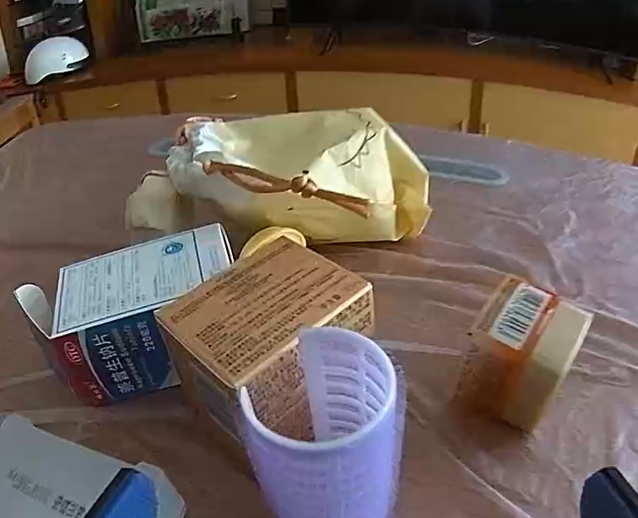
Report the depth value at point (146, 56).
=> 1788 mm.
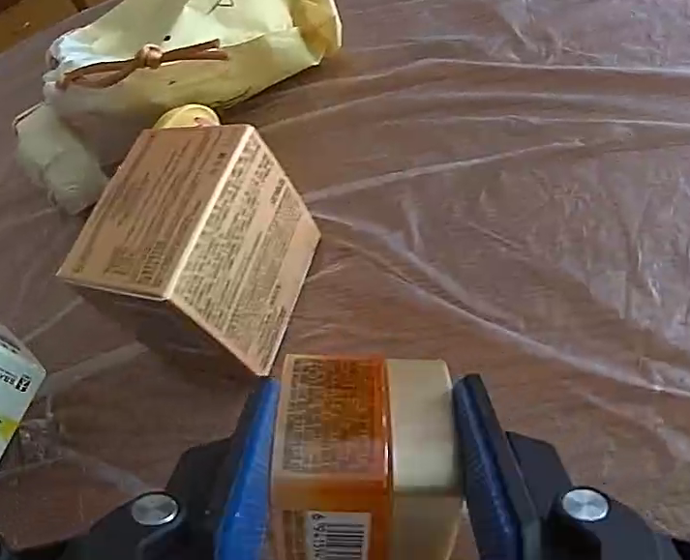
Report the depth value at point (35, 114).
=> 226 mm.
